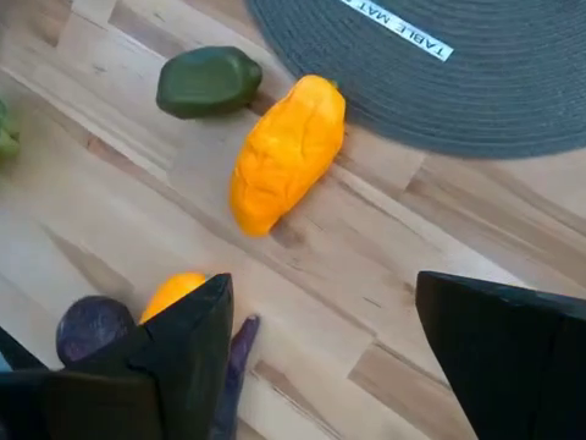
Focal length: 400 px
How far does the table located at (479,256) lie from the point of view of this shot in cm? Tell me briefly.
Maybe 26.8 centimetres.
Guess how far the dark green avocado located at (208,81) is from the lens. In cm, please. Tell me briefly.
Approximately 26.6 centimetres.
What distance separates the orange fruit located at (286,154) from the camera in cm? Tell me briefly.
I'd say 25.1 centimetres.
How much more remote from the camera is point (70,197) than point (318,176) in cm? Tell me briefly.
Close to 9.0 centimetres.
